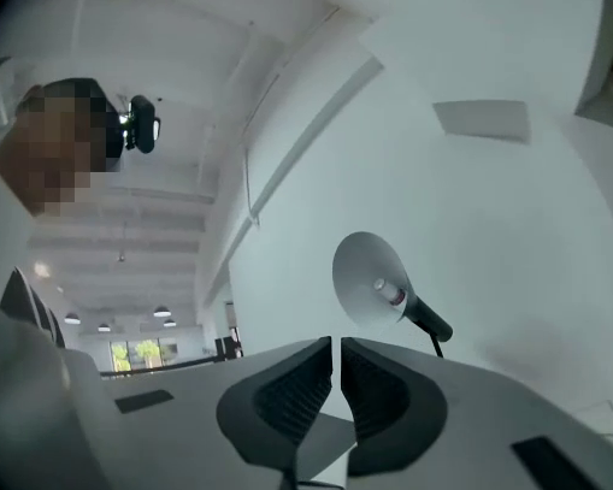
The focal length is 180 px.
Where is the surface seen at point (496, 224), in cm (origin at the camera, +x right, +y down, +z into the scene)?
(39.9, -4.5, 25.7)

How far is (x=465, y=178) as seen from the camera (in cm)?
31.0

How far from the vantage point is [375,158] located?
0.523 meters

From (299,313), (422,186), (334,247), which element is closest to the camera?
(422,186)

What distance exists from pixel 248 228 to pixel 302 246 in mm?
764

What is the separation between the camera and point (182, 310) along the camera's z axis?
5.078 metres

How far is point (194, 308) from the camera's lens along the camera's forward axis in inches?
211.10

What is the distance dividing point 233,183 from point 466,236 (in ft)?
6.221

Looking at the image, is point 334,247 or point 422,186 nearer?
point 422,186

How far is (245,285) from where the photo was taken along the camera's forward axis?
58.89 inches

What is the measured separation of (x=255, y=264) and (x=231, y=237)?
0.516 meters

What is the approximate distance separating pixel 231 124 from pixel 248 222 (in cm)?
106.7

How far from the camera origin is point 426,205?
1.288 feet

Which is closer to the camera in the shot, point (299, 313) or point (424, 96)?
point (424, 96)

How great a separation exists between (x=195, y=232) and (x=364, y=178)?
3.884m

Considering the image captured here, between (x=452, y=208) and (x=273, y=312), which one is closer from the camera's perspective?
(x=452, y=208)

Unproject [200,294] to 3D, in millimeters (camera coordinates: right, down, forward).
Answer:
(-2591, 1176, 4098)

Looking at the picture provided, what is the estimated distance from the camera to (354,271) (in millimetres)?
278

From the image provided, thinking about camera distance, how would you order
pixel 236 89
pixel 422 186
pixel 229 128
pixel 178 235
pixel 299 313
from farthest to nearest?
1. pixel 178 235
2. pixel 229 128
3. pixel 236 89
4. pixel 299 313
5. pixel 422 186

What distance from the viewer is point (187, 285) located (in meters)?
4.807

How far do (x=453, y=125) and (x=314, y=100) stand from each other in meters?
0.659

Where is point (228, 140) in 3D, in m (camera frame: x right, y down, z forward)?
(-0.872, -1.119, 1.763)

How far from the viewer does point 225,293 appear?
3.068 metres
